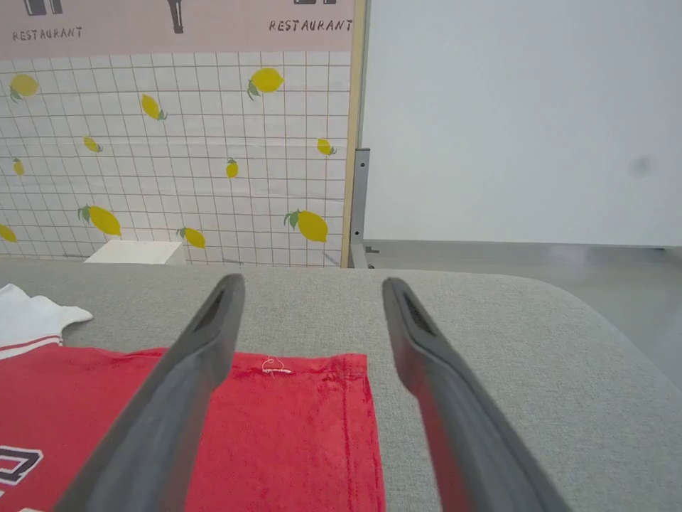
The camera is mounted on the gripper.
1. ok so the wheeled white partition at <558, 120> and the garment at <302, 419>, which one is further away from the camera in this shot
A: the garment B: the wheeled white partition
B
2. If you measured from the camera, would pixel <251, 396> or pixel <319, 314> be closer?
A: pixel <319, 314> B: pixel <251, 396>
B
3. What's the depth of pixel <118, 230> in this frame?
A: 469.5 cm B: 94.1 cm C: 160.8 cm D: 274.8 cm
B
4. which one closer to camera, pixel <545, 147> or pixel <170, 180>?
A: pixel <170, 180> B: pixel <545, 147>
A
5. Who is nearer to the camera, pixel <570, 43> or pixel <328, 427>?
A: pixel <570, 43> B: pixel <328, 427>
B
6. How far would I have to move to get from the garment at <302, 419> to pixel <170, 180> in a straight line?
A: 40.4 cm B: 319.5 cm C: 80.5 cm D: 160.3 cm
C
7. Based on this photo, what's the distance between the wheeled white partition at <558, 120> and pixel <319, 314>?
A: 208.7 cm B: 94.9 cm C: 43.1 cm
B
